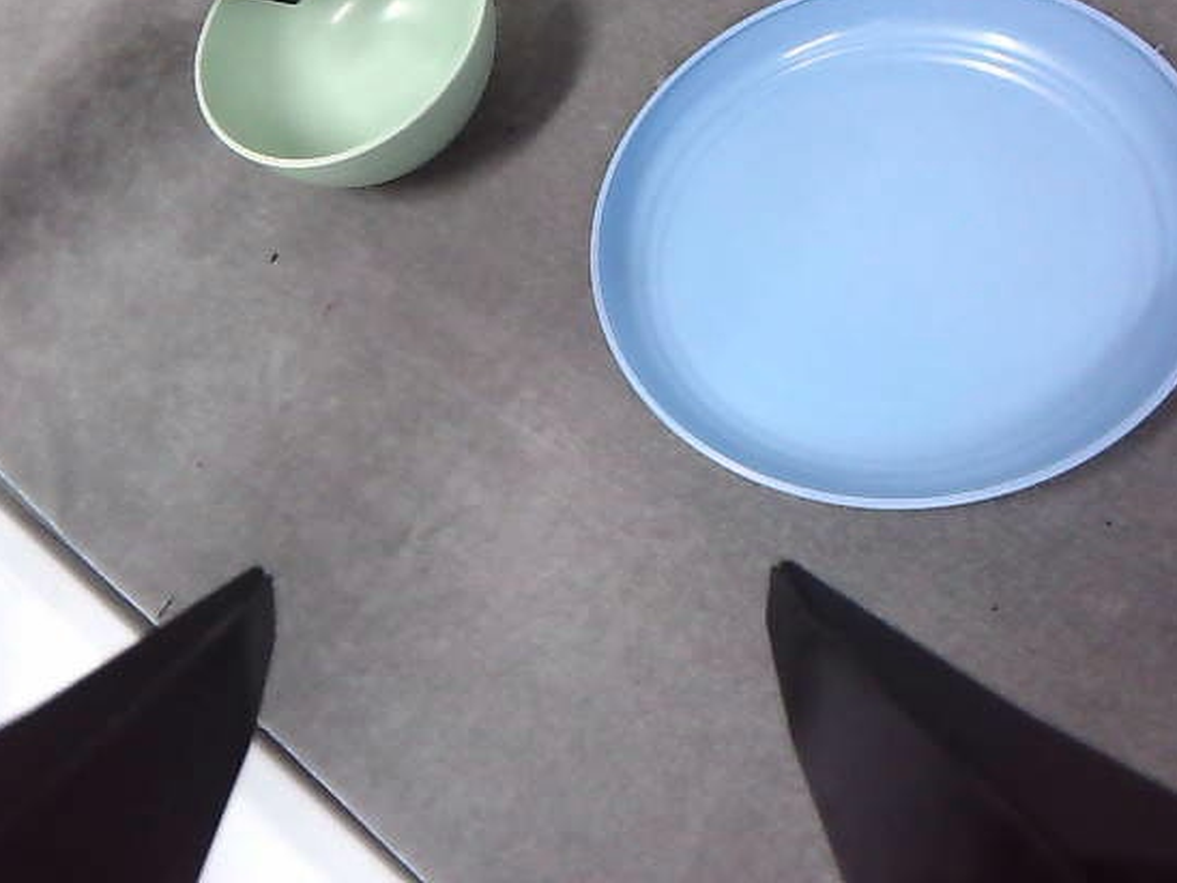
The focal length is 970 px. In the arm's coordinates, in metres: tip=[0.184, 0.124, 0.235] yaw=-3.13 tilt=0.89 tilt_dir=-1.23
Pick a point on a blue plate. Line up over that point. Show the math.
Blue plate: pixel (892, 226)
Where the gripper would land: (771, 745)
Gap right in the picture ≈ 0.062 m
Gap up in the picture ≈ 0.172 m
Picture right, in the arm's axes = (cos(yaw), sin(yaw)) = (cos(-3.13), sin(-3.13)) = (-1.000, -0.012)
Picture up, in the arm's axes = (-sin(yaw), cos(yaw)) = (0.012, -1.000)
Move = gap right × picture right + gap up × picture up = 0.062 × (-1.000, -0.012) + 0.172 × (0.012, -1.000) = (-0.060, -0.173) m
Goal = tip + move = (0.184, 0.124) + (-0.060, -0.173) = (0.124, -0.049) m
Distance to move = √((-0.060)² + (-0.173)²) = 0.183 m
Lined up already (within 0.02 m)? 0.183 ≥ 0.02, so no
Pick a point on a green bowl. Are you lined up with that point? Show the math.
Green bowl: pixel (342, 87)
Where the gripper would land: (771, 745)
Gap right in the picture ≈ -0.167 m
Gap up in the picture ≈ 0.293 m
Picture right, in the arm's axes = (cos(yaw), sin(yaw)) = (cos(-3.13), sin(-3.13)) = (-1.000, -0.012)
Picture up, in the arm's axes = (-sin(yaw), cos(yaw)) = (0.012, -1.000)
Move = gap right × picture right + gap up × picture up = -0.167 × (-1.000, -0.012) + 0.293 × (0.012, -1.000) = (0.171, -0.291) m
Goal = tip + move = (0.184, 0.124) + (0.171, -0.291) = (0.355, -0.167) m
Distance to move = √(0.171² + (-0.291)²) = 0.338 m
Lined up (within 0.02 m)? 0.338 ≥ 0.02, so no
